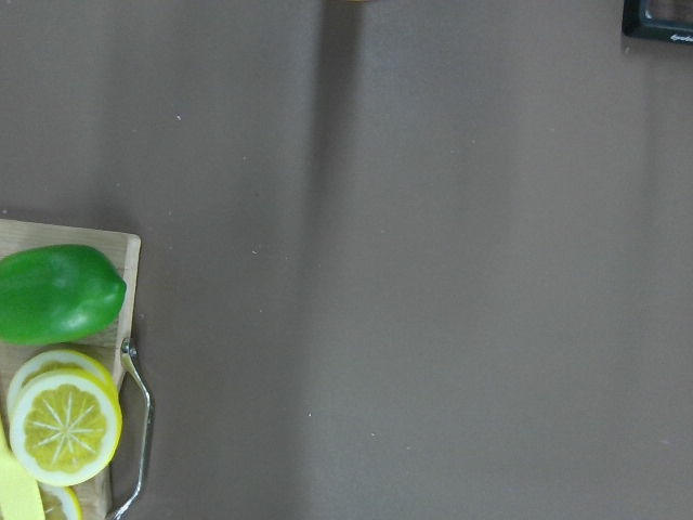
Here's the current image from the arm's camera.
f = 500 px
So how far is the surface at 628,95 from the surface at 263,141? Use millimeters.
Roughly 223 mm in a straight line.
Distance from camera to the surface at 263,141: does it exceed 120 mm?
yes
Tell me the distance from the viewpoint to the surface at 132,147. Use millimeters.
Around 300 mm.
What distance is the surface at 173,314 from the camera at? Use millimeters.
Roughly 299 mm.
